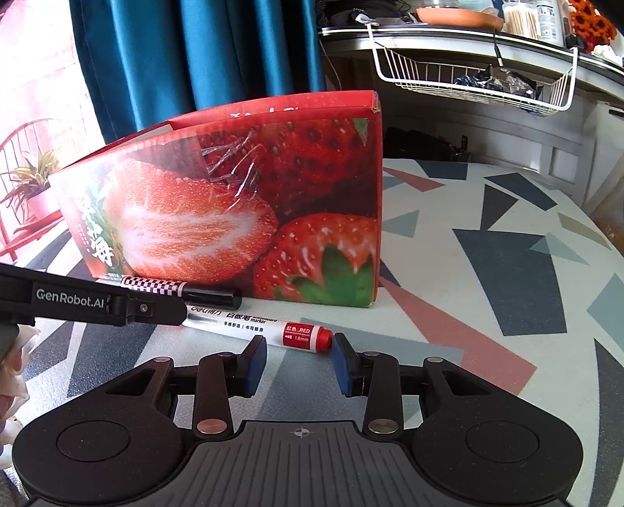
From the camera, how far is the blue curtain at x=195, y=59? 0.397 meters
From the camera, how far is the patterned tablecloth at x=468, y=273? 0.207 meters
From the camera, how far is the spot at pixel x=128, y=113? 0.488 meters
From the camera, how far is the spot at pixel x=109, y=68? 0.391 meters
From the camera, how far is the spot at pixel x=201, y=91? 0.444 meters
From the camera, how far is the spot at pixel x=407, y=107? 0.811 meters
